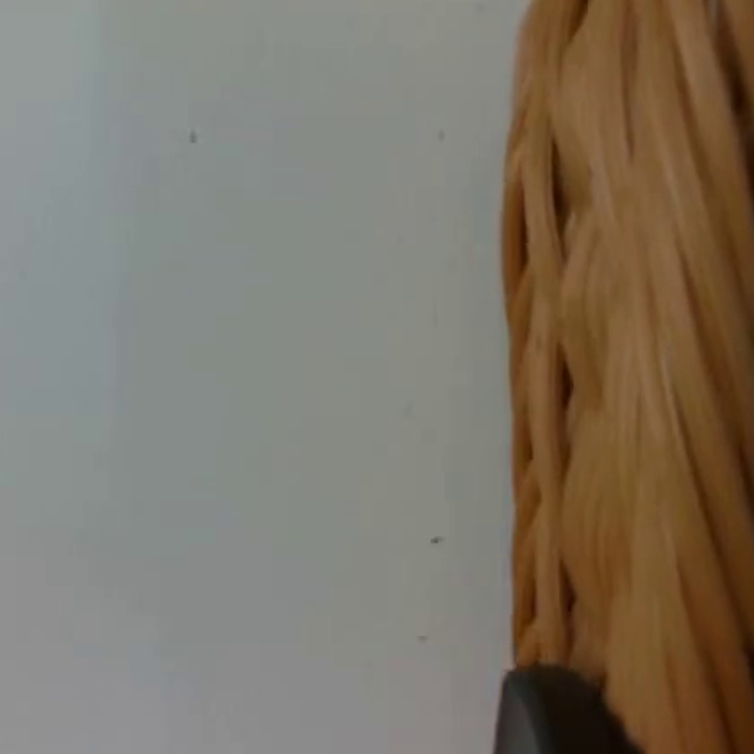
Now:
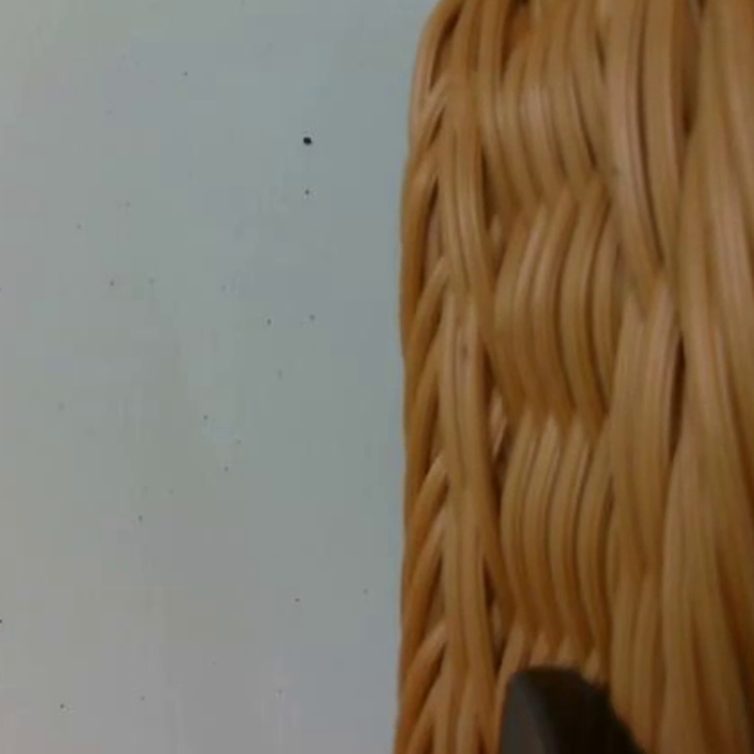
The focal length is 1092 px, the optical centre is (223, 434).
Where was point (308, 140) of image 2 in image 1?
out of view
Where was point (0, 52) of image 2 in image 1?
out of view
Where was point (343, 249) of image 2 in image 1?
out of view
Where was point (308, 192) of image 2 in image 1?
out of view
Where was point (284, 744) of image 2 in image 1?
out of view
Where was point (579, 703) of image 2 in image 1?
on the gripper
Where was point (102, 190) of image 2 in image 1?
out of view
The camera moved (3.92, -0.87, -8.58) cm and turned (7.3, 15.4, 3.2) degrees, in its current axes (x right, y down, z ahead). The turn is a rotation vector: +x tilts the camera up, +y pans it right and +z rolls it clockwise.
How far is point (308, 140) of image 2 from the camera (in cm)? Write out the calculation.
Match in image 1: out of view, so can't triangulate
Depth by eye ≈ 29.8 cm
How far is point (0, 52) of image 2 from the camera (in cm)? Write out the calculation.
Match in image 1: out of view, so can't triangulate
Depth by eye ≈ 25.8 cm
